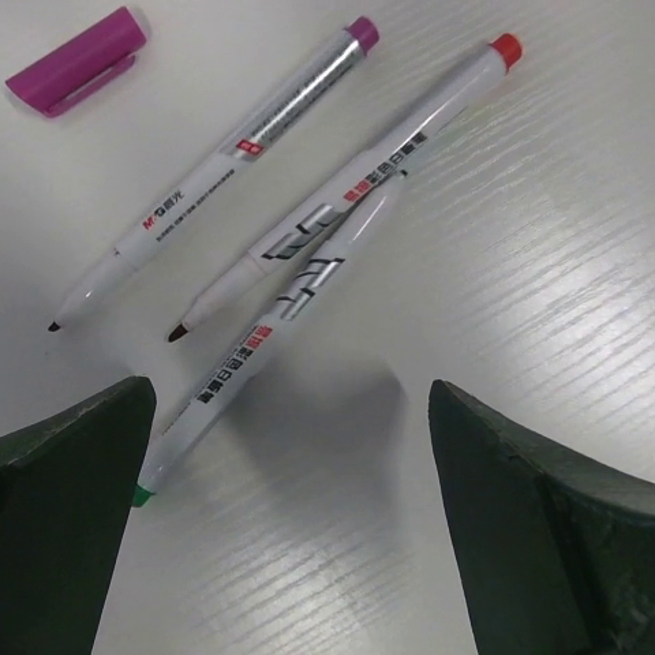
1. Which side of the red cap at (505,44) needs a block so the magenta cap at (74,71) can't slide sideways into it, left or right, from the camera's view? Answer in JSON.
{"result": "left"}
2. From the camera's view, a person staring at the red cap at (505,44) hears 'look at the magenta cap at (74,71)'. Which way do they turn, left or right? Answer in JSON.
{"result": "left"}
